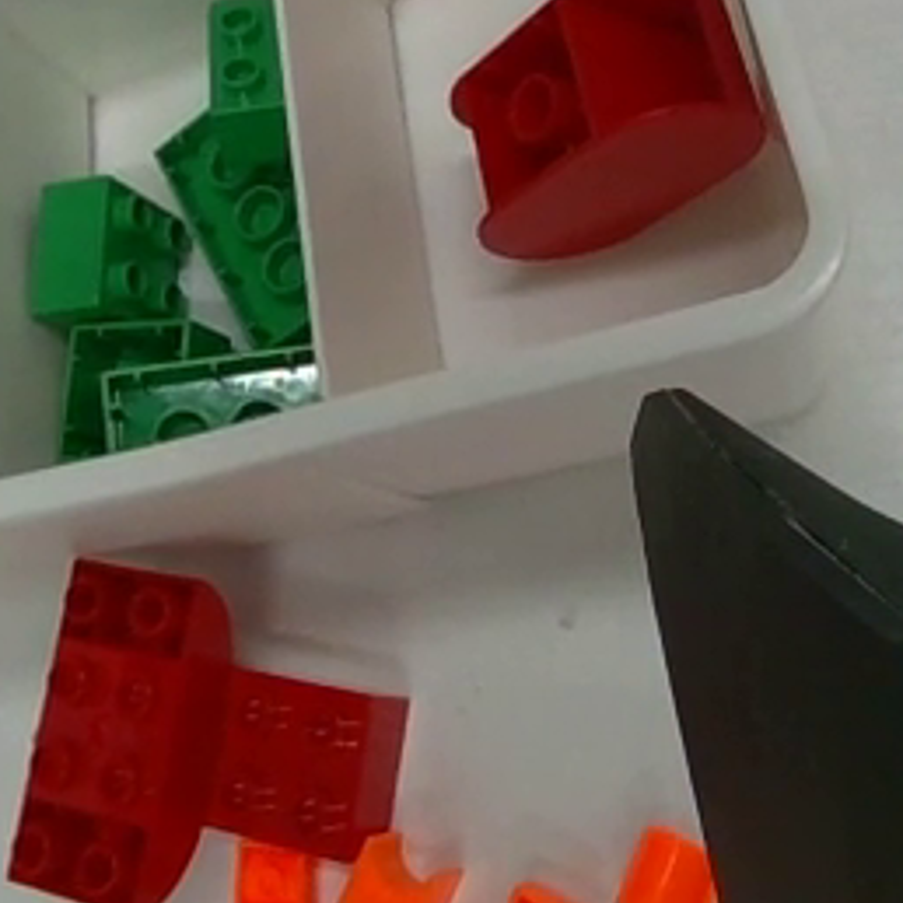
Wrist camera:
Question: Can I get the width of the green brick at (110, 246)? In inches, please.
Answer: I'd put it at 1.4 inches.

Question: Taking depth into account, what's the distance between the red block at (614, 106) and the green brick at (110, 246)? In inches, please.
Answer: ~4.8 inches

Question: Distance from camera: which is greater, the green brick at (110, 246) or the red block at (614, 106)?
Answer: The green brick sits farther back.

